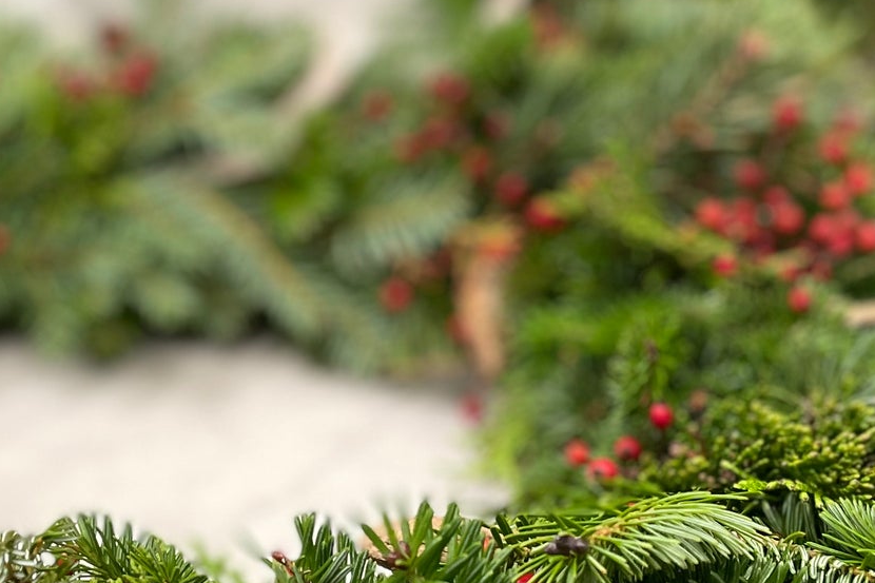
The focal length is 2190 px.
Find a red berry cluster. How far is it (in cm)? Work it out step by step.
Pixel: (795, 207)
Opposite edges: (727, 276), (856, 125)
Apparent size = √((856 − 727)² + (276 − 125)²) = 199 px
Real size ≈ 6.1 cm
Depth = focal length × real size ÷ apparent size = 2190 × 6.1 ÷ 199 = 67.1 cm
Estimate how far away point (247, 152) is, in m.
0.763
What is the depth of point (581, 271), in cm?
69.9
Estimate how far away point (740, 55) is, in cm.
72.2
